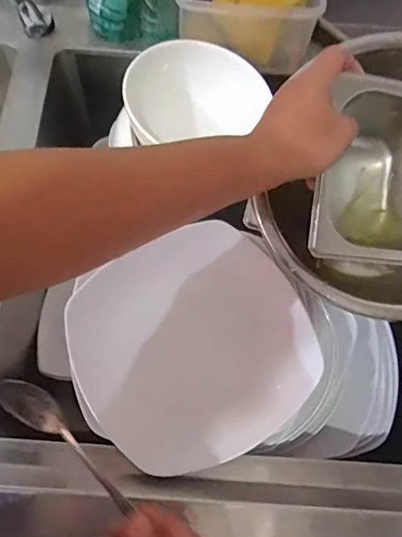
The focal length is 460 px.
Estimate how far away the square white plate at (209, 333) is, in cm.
47.5
